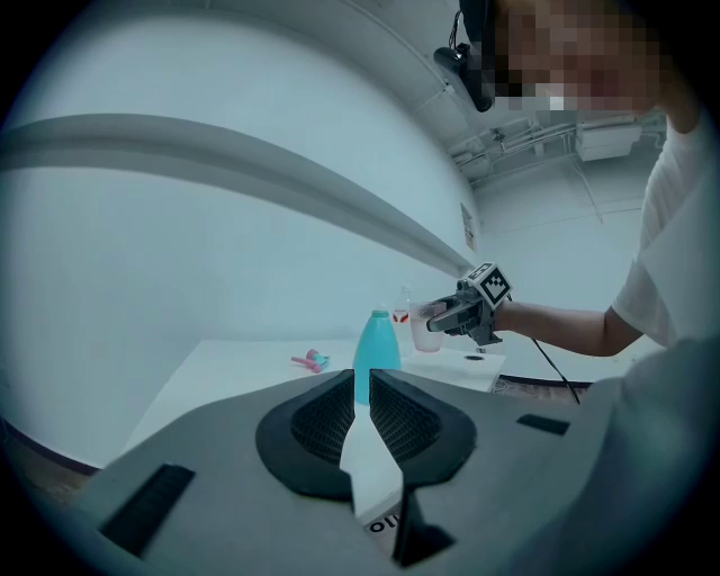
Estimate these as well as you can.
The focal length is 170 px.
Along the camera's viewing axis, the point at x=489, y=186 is 203.7 cm out.
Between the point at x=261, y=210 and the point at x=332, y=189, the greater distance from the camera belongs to the point at x=332, y=189.
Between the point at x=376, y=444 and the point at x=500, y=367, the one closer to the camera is the point at x=376, y=444.
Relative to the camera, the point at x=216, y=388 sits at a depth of 18.7 cm.
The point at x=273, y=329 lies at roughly 60.4 cm from the camera.
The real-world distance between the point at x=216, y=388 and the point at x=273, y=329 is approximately 43.4 cm.
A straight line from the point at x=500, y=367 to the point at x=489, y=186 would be 295.9 cm long.
